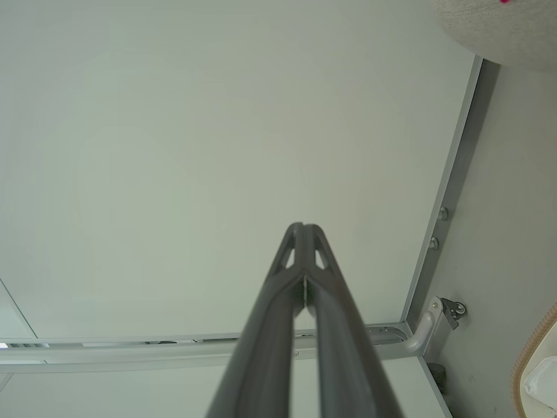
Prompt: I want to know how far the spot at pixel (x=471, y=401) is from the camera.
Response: 0.669 meters

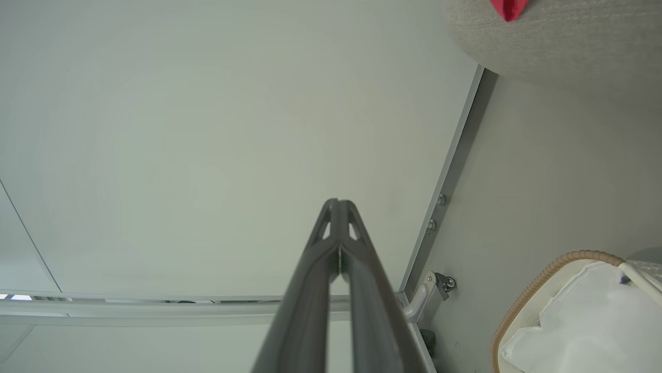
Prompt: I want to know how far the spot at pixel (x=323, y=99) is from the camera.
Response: 0.594 meters

